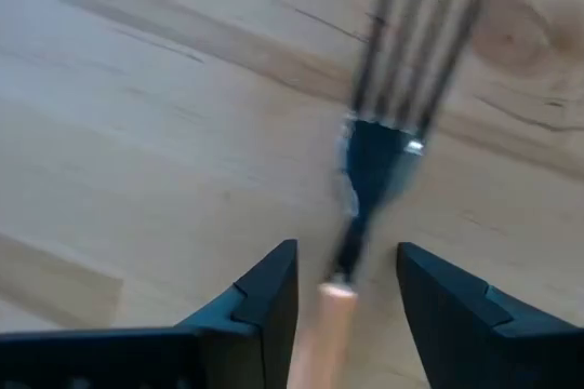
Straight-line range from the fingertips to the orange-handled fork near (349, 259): 0.4 centimetres.
